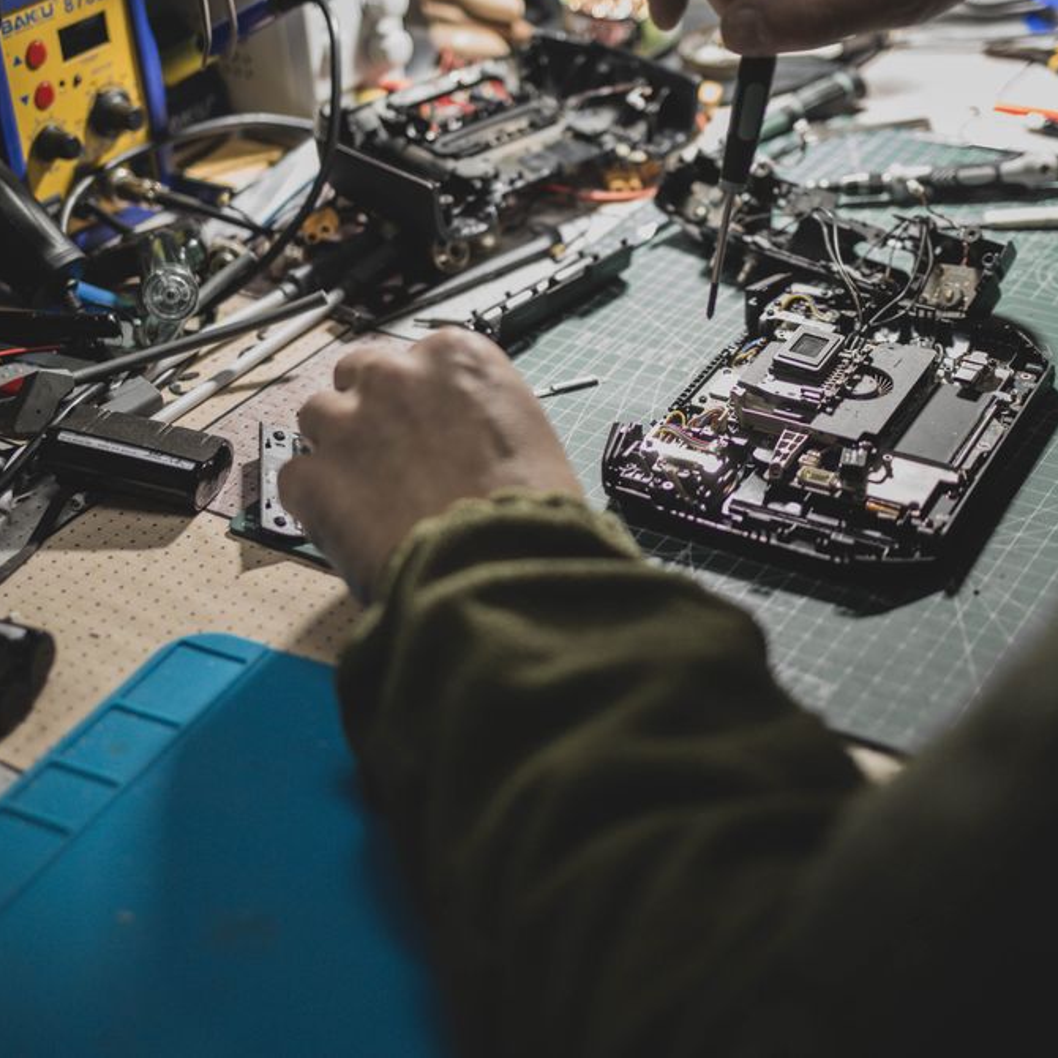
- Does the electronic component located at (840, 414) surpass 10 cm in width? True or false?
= true
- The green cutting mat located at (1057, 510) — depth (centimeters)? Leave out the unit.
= 67.0
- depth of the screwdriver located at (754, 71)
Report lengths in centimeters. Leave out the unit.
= 69.5
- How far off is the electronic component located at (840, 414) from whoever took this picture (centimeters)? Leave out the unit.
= 67.7
